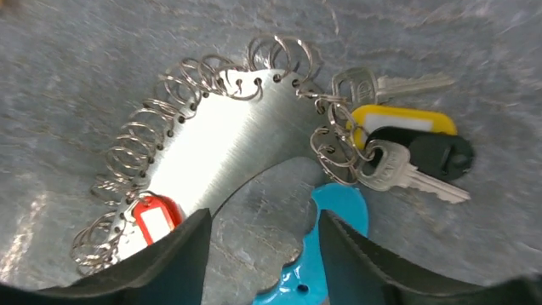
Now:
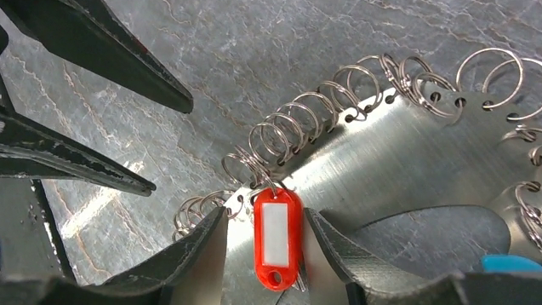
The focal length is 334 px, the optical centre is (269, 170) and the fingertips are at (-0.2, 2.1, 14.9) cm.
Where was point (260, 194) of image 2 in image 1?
[136, 207]
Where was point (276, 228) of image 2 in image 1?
[160, 230]
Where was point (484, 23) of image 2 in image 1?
[254, 10]
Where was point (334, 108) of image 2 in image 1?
[167, 115]
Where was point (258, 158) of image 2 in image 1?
[123, 177]
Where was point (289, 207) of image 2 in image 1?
[163, 209]
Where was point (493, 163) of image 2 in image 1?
[295, 121]
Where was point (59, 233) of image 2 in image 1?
out of view
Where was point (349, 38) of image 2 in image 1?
[157, 49]
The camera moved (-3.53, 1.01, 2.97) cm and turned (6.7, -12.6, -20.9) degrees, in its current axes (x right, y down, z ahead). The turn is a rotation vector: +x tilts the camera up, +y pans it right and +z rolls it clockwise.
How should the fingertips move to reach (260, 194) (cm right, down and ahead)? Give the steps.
Same point in image 1: (136, 207)
Lens distortion: small
Corrected for the turn = (136, 207) rotated by (-6.7, 12.6, 20.9) degrees = (202, 208)
Disparity in x = 202 - 260 = -58 px
Pixels from centre = 202 - 269 = -67 px
Depth = (focal length * move right - pixels from centre * move ahead) / disparity = (334 * (-3.53) - (-67) * 2.97) / (-58) = (-1179.02 - (-198.99)) / (-58) = -980.03 / (-58) = 16.9 cm
Right of the camera = (x - centre x) * depth / focal length = (260 - 269) * 16.9 / 334 = -0.5 cm
Down from the camera = (y - centre y) * depth / focal length = (194 - 170) * 16.9 / 334 = 1.2 cm
From the fingertips = (right, down, depth) - fingertips = (-0.5, 1.2, 16.9) - (-0.2, 2.1, 14.9) = (-0.3, -0.9, 2.0) cm
Between the fingers? no
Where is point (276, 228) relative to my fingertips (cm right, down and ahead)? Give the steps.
Same point in image 1: (160, 230)
Lens distortion: small
Corrected for the turn = (160, 230) rotated by (-6.7, 12.6, 20.9) degrees = (214, 237)
Disparity in x = 214 - 276 = -62 px
Pixels from centre = 214 - 269 = -55 px
Depth = (focal length * move right - pixels from centre * move ahead) / disparity = (334 * (-3.53) - (-55) * 2.97) / (-62) = (-1179.02 - (-163.35)) / (-62) = -1015.67 / (-62) = 16.4 cm
Right of the camera = (x - centre x) * depth / focal length = (276 - 269) * 16.4 / 334 = 0.3 cm
Down from the camera = (y - centre y) * depth / focal length = (228 - 170) * 16.4 / 334 = 2.8 cm
From the fingertips = (right, down, depth) - fingertips = (0.3, 2.8, 16.4) - (-0.2, 2.1, 14.9) = (0.5, 0.7, 1.5) cm
Between the fingers? maybe
